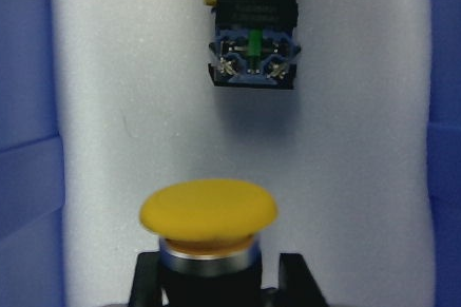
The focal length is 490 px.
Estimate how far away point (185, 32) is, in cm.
22.6
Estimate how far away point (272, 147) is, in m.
0.227
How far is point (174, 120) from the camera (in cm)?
22.8
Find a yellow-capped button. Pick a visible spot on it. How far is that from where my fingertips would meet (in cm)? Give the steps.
Where the fingertips would meet: pixel (227, 280), depth ≈ 16.0 cm
Yellow-capped button: pixel (204, 214), depth ≈ 13.2 cm
Ahead = object depth - fingertip depth = 13.2 - 16.0 = -2.8 cm
Right of the fingertips ≈ -0.8 cm
Down from the fingertips ≈ -2.8 cm
Total distance = √(ahead² + right² + down²) = √((-2.8)² + (-0.8)² + (-2.8)²) = 4.0 cm
